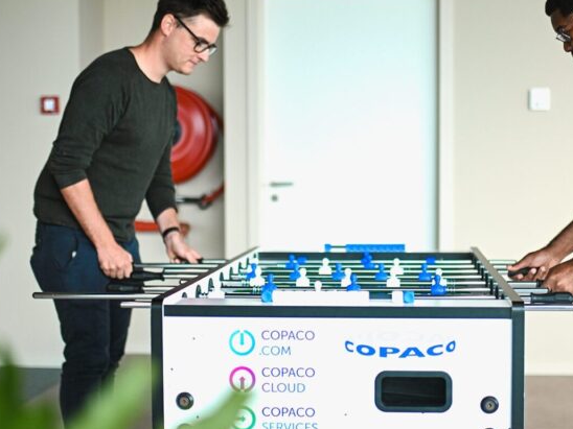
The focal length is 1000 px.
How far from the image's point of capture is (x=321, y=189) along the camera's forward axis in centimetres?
538

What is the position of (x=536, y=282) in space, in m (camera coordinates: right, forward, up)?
(0.64, 2.52, -0.17)

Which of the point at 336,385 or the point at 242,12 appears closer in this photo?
the point at 336,385

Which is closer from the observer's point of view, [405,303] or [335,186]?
[405,303]

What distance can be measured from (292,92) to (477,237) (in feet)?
4.10

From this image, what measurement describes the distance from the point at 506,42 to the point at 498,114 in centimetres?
37

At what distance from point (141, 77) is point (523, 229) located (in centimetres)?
279

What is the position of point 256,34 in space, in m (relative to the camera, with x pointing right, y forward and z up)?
(-0.15, 5.25, 0.93)

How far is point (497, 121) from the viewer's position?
17.0ft

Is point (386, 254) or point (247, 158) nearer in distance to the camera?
point (386, 254)

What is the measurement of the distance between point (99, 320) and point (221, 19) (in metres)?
0.96

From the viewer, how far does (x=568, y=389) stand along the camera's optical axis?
4.80 meters

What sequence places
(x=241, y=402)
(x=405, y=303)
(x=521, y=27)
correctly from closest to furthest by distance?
(x=241, y=402) < (x=405, y=303) < (x=521, y=27)

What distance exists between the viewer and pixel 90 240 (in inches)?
115

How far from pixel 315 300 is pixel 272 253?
1316mm

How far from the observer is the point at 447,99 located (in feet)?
17.0

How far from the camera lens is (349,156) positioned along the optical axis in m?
5.34

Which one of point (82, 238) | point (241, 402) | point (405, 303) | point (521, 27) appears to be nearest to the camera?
point (241, 402)

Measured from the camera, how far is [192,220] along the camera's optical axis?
5.60m

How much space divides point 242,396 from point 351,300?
1.60 m

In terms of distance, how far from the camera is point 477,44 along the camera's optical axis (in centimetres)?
518

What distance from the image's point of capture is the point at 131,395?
467 mm

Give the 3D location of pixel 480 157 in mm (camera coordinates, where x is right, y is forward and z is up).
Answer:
(1011, 5197, 300)
